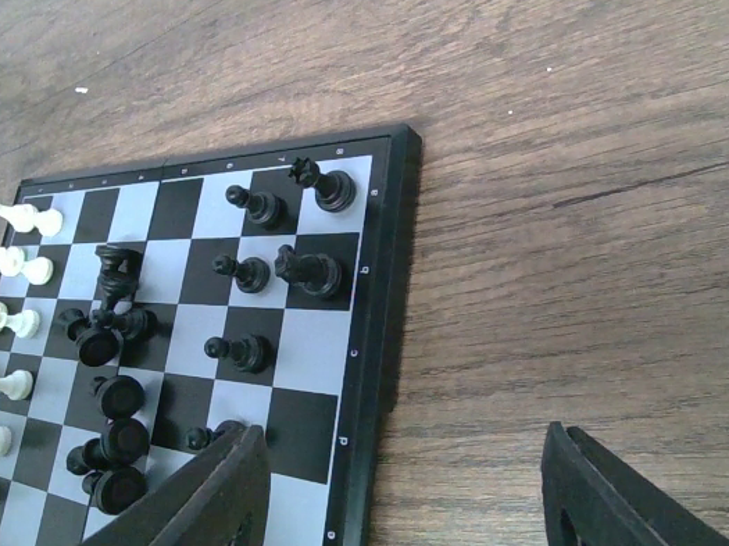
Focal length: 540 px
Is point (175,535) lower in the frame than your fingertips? Yes.
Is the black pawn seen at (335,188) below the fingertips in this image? No.
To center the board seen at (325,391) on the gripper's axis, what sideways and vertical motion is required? To center the board seen at (325,391) on the tool axis, the gripper moves 1.2 inches to the left and 2.3 inches down.
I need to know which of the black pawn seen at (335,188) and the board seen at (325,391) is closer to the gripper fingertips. From the fingertips, the nearer of the black pawn seen at (335,188) and the board is the board.
